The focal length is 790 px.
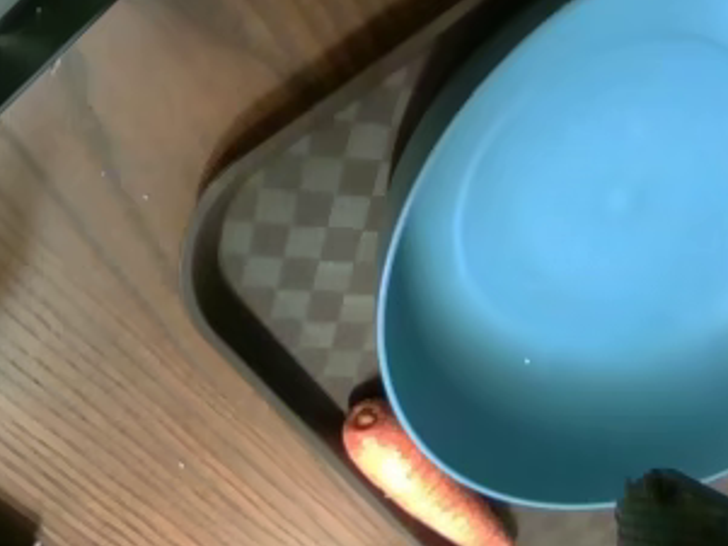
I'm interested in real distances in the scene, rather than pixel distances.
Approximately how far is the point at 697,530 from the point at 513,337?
0.735ft

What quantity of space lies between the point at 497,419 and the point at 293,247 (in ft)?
0.330

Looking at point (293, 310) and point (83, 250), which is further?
point (293, 310)

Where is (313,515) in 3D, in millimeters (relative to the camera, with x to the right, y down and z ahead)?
(-23, 104, 342)

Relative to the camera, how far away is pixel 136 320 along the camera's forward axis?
0.263 metres

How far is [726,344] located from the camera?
0.321 meters

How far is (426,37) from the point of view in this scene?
0.233 metres

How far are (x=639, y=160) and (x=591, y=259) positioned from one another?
39 millimetres

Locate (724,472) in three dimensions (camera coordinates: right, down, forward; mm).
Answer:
(127, 71, 307)

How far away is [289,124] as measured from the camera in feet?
0.763

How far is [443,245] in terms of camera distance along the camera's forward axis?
274 mm

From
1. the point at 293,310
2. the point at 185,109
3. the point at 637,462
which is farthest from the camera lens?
the point at 637,462

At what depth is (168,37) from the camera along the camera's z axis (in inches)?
8.44

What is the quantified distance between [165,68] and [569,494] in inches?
7.97

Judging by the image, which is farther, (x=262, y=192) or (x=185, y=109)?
(x=262, y=192)

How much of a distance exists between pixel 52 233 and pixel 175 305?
0.049 m

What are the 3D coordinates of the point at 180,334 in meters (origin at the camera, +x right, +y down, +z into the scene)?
(-0.065, 0.022, 0.271)

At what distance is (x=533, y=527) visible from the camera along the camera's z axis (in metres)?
0.385

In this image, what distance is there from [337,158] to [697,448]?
17.5 centimetres

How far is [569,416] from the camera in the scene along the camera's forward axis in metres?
0.316

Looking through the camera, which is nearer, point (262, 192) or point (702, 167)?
point (262, 192)

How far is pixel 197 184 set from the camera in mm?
242

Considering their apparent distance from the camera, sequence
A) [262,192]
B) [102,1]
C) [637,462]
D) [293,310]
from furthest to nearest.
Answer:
1. [637,462]
2. [293,310]
3. [262,192]
4. [102,1]
